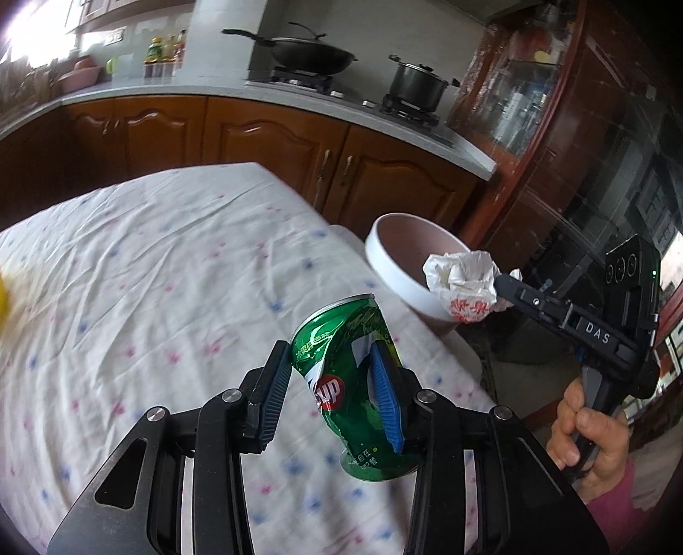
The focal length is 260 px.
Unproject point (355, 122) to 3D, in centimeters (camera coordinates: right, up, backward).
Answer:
(7.5, 44.8, -64.8)

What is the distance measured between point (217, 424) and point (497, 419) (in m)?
0.08

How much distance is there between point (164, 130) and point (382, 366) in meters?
1.00

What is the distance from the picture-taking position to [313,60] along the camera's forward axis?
0.69m

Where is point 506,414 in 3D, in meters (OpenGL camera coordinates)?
(0.055, -0.042, -0.060)

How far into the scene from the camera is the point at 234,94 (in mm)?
603

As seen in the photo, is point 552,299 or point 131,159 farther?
point 131,159

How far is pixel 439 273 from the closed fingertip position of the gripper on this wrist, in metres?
0.10

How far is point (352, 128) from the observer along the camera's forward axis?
2.203ft

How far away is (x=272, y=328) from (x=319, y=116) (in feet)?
2.18

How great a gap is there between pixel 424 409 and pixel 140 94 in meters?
1.11

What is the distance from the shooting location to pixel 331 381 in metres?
0.10

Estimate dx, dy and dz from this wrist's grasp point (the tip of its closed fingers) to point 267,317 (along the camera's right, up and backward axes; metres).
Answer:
(-0.057, 0.000, -0.110)

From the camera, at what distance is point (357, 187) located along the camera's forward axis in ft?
2.66

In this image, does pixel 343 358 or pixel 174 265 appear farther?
pixel 174 265

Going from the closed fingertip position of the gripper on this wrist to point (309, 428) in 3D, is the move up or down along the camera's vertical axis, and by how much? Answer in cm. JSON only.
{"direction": "down", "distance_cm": 7.9}

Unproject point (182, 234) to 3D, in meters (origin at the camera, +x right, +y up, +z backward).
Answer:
(-0.177, 0.056, -0.282)

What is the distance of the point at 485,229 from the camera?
0.73 metres

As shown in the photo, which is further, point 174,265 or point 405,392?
point 174,265

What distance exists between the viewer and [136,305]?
0.662 feet

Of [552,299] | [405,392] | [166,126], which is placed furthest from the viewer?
[166,126]

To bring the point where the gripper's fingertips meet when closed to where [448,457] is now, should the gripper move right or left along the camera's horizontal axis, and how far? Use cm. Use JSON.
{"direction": "right", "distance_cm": 3.0}

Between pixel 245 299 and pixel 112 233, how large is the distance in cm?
20.8

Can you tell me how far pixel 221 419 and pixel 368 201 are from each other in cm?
85.1

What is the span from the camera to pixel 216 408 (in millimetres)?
70

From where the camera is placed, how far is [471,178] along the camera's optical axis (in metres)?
0.72

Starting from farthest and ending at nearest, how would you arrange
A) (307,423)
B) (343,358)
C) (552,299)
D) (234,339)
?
(234,339)
(307,423)
(552,299)
(343,358)
